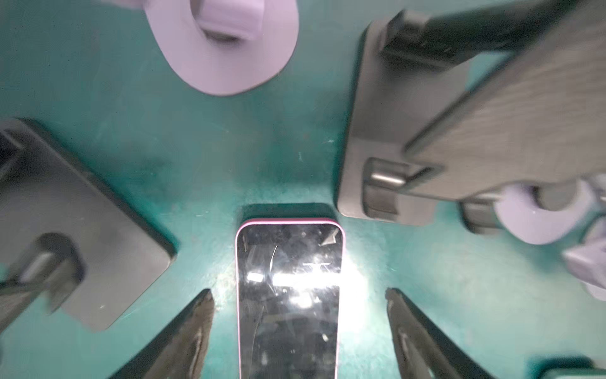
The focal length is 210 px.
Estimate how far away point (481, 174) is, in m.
0.08
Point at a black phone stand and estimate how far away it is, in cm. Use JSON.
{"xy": [377, 114], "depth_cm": 13.2}
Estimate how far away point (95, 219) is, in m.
0.12
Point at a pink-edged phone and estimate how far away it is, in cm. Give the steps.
Pixel: (288, 255)
Edge pixels: (236, 290), (340, 290)
Apparent size = 340 − 236 = 104 px
Actual size ≈ 7.1 cm
Depth = focal length × actual size / apparent size = 210 × 7.1 / 104 = 14.3 cm
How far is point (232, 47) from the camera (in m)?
0.12
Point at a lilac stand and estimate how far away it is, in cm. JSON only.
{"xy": [229, 58], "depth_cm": 12.5}
